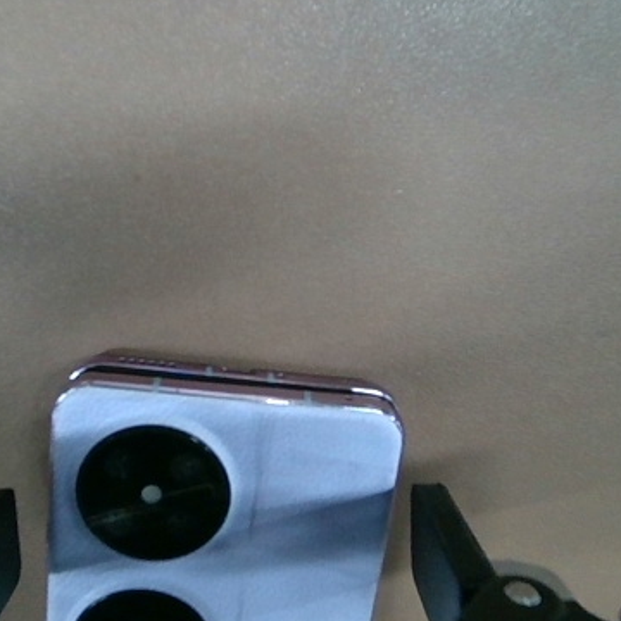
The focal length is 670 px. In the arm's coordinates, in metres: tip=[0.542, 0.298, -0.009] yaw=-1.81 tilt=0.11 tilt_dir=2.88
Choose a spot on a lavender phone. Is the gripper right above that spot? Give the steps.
Lavender phone: pixel (228, 520)
Going straight down, the gripper lands at: (215, 497)
Offset right in the picture ~ 0.004 m
Offset up in the picture ~ 0.008 m (measured parallel to the ground, though from here the point appears below the landing spot)
Picture right, in the arm's axes = (cos(yaw), sin(yaw)) = (cos(-1.81), sin(-1.81)) = (-0.237, -0.972)
Picture up, in the arm's axes = (-sin(yaw), cos(yaw)) = (0.972, -0.237)
Move = offset right * picture right + offset up * picture up = 0.004 * (-0.237, -0.972) + 0.008 * (0.972, -0.237) = (0.007, -0.006) m
Goal = tip + move = (0.542, 0.298) + (0.007, -0.006) = (0.549, 0.292) m
Distance to move = sqrt(0.007**2 + (-0.006)**2) = 0.009 m
Lined up (within 0.02 m)? 0.009 < 0.02, so yes
